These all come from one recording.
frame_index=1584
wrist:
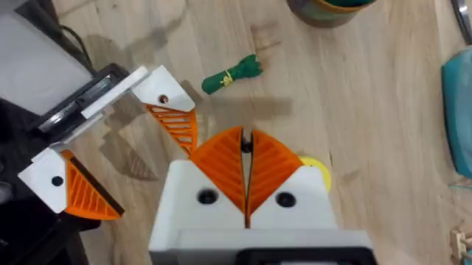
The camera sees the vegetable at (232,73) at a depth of 43 cm.
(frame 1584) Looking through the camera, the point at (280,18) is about 45 cm away.
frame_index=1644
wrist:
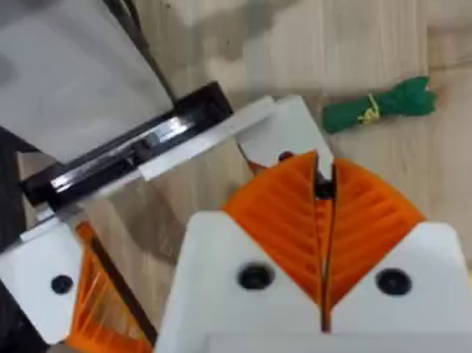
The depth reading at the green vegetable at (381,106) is 39 cm.
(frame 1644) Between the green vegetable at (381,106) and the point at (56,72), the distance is 28 cm.
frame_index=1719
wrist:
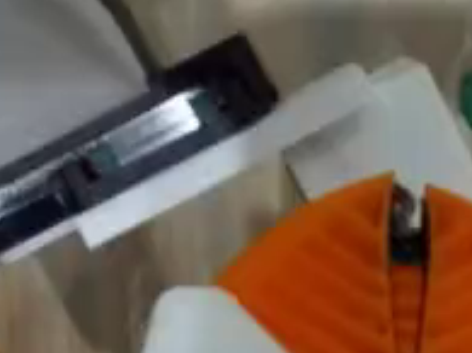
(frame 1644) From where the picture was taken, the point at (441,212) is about 42 cm away.
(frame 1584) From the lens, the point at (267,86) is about 45 cm away.
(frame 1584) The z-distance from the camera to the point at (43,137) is 25 cm.
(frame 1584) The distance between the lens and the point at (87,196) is 27 cm.
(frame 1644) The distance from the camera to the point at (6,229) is 132 cm.
